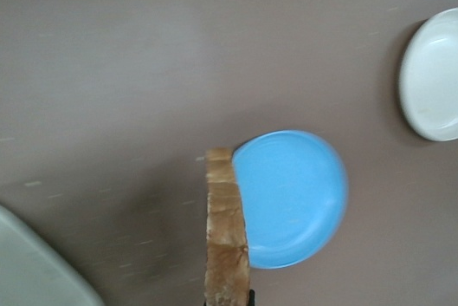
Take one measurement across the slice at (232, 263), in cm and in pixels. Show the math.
True span ≈ 1.7 cm
Edge pixels: (206, 263), (248, 263)
Span in the image = 248 - 206 = 42 px
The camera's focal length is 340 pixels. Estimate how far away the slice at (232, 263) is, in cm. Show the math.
Distance = focal length · true span / span in the image = 340 · 1.7 / 42 = 13.8 cm
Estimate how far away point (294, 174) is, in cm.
48.7
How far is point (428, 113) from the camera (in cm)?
54.1
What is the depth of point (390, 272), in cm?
60.4
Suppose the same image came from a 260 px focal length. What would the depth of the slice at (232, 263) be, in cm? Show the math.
Distance = focal length · true span / span in the image = 260 · 1.7 / 42 = 10.5 cm
